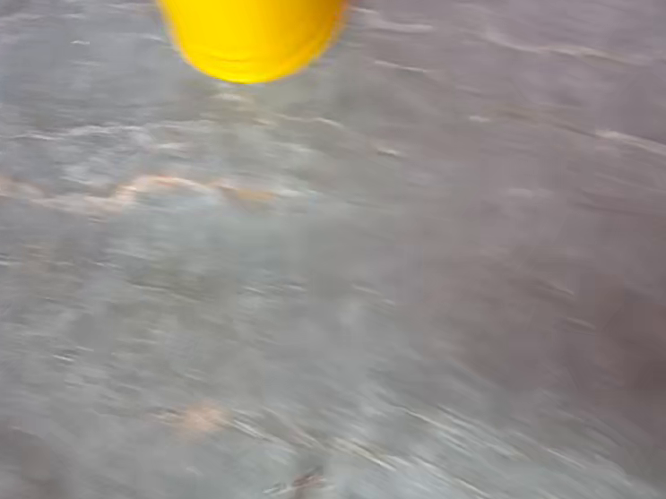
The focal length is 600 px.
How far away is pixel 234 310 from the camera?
26.9 centimetres

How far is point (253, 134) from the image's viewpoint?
298 millimetres

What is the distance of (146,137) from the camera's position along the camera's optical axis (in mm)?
305

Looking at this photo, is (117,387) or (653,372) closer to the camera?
(653,372)

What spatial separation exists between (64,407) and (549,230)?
0.740ft

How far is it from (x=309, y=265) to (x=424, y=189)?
6.1 centimetres

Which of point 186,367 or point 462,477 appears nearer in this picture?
point 462,477

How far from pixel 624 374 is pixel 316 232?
138 millimetres

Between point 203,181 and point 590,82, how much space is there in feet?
0.59

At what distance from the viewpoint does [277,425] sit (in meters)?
0.25

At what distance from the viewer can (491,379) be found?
24.7cm

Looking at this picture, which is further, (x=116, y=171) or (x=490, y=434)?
(x=116, y=171)

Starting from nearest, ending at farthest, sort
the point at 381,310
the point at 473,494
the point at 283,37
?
1. the point at 473,494
2. the point at 381,310
3. the point at 283,37

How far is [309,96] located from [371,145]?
0.04 meters

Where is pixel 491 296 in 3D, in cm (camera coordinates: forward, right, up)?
(25.9, 6.6, -1.9)

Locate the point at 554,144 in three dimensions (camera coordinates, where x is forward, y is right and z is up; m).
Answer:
(0.278, 0.096, 0.042)

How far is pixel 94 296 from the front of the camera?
0.28m

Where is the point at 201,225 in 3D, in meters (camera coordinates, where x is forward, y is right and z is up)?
(0.285, -0.063, 0.010)

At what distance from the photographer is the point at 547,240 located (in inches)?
10.39

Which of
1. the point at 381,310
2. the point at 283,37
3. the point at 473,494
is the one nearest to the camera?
the point at 473,494

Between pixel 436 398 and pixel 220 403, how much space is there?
3.62 inches

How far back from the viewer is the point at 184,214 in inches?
11.33

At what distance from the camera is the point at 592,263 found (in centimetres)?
25.8
